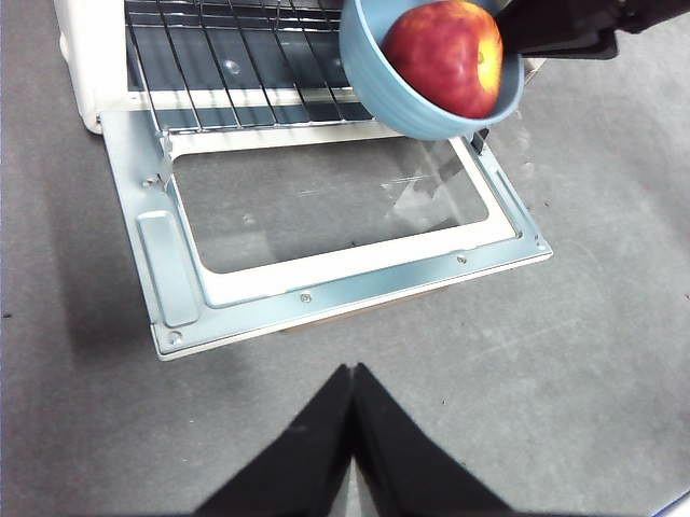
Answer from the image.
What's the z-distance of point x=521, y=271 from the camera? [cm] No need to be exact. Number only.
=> 43
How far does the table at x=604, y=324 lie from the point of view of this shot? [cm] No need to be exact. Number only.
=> 43
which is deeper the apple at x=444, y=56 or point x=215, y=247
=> point x=215, y=247
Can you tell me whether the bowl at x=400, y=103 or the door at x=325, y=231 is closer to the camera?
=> bowl
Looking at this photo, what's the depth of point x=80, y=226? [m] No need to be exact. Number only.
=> 0.31
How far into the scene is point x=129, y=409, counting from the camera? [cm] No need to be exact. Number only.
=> 27
